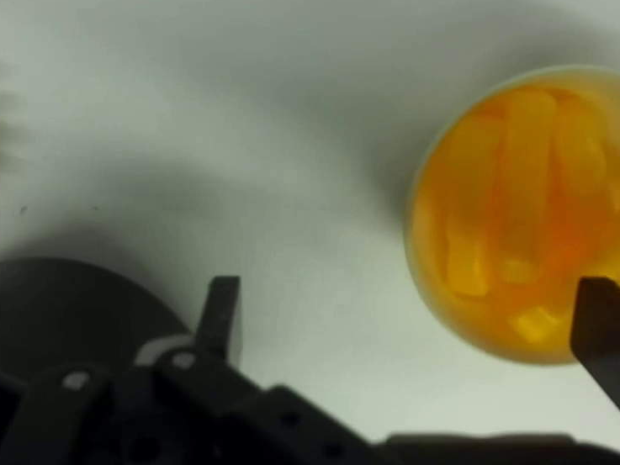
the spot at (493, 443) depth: 0.098 m.
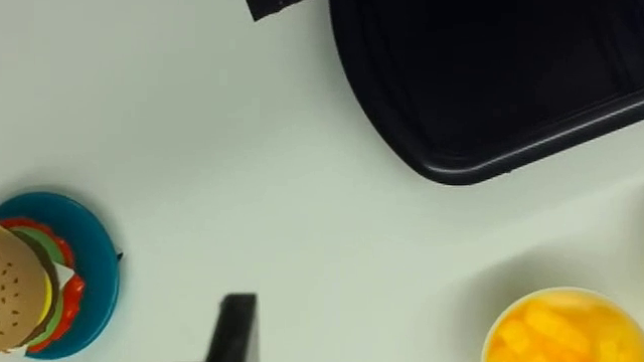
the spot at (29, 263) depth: 0.384 m.
